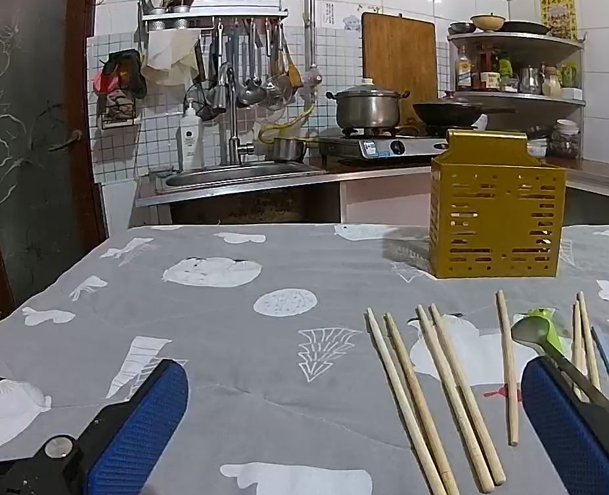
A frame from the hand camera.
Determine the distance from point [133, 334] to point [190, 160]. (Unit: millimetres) Approx. 1300 millimetres
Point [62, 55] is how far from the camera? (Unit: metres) Approx. 1.30 metres
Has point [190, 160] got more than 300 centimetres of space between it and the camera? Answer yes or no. No
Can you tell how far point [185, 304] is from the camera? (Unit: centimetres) Approx. 40 centimetres
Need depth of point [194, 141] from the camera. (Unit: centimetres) Approx. 152 centimetres
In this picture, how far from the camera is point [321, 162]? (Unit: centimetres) Approx. 153 centimetres
